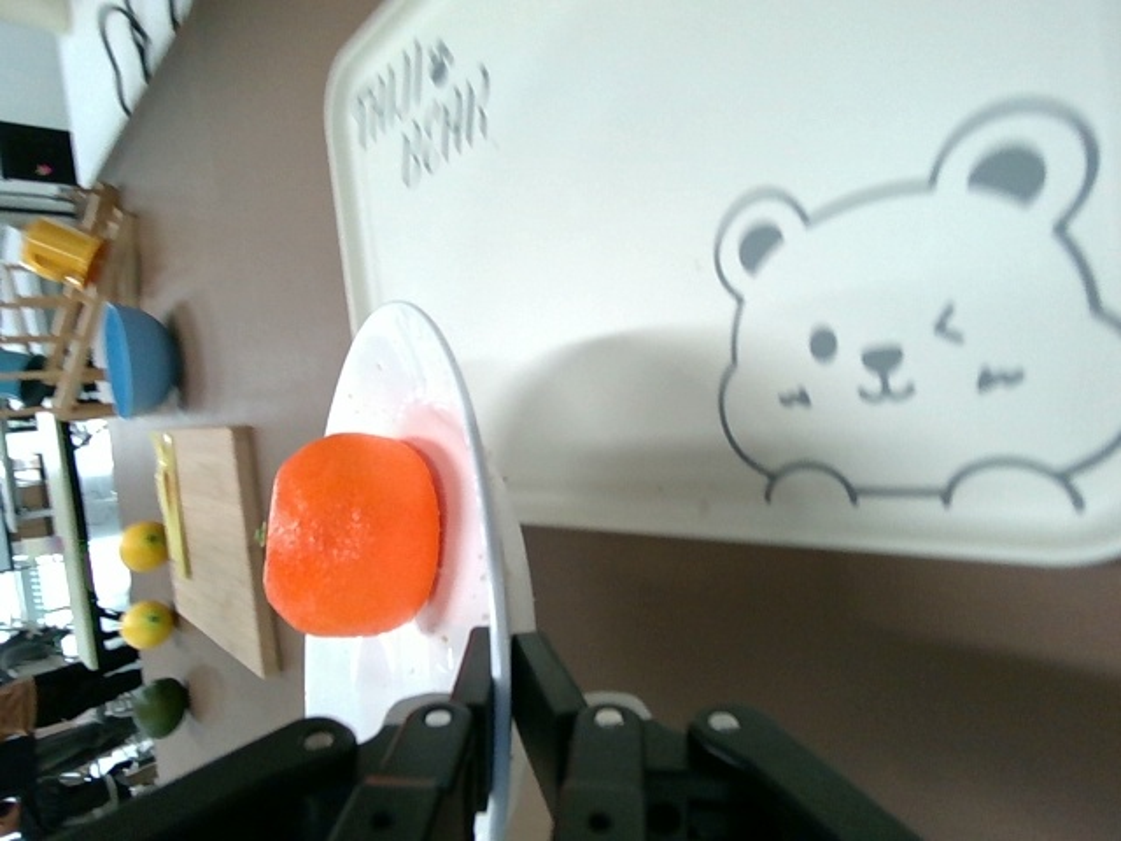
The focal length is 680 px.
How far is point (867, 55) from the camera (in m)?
0.188
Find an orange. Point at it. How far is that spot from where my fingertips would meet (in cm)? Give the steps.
Where the fingertips would meet: pixel (520, 670), depth ≈ 16.4 cm
Orange: pixel (352, 542), depth ≈ 21.5 cm
Ahead = object depth − fingertip depth = 21.5 − 16.4 = 5.1 cm
Right of the fingertips ≈ -5.7 cm
Down from the fingertips ≈ -2.2 cm
Distance = √(ahead² + right² + down²) = √(5.1² + (-5.7)² + (-2.2)²) = 8.0 cm
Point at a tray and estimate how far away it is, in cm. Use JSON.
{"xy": [764, 270], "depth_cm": 21.9}
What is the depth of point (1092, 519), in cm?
16.3
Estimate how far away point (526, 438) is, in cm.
31.9
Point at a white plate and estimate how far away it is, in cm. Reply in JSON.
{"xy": [398, 389], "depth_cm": 23.9}
